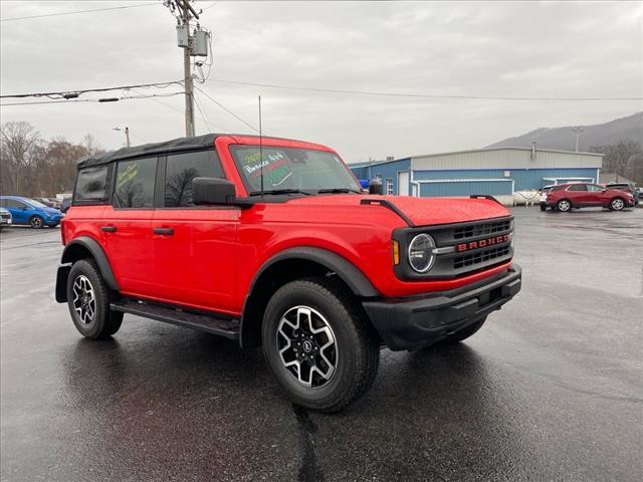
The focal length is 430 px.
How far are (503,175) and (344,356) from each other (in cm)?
3602

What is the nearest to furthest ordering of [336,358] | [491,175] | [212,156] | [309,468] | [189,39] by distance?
[309,468], [336,358], [212,156], [189,39], [491,175]

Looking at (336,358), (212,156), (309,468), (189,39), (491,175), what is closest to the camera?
(309,468)

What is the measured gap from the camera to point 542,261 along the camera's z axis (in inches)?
359

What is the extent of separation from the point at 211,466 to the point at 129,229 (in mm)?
2552

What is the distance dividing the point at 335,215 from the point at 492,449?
168 centimetres

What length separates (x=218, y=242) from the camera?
344cm

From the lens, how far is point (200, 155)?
3.78 meters

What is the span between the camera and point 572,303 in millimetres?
5719

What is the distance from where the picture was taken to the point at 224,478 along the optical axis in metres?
2.34

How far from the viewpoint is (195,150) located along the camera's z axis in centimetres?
382

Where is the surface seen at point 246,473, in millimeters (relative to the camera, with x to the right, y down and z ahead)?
(-410, 1273, 2377)

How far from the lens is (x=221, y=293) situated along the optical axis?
348 centimetres

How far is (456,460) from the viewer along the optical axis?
2.43 meters

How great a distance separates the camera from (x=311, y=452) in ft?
8.33

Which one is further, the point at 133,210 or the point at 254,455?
the point at 133,210

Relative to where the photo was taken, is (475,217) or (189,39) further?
(189,39)

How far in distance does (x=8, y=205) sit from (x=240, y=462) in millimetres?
26144

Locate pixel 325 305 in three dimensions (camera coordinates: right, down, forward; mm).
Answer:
(23, 419, 2809)

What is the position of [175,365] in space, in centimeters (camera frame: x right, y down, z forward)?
(-134, 114, 398)

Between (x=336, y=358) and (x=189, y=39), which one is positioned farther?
(x=189, y=39)

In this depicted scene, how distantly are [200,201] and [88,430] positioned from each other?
67.0 inches

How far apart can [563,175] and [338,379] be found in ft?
128
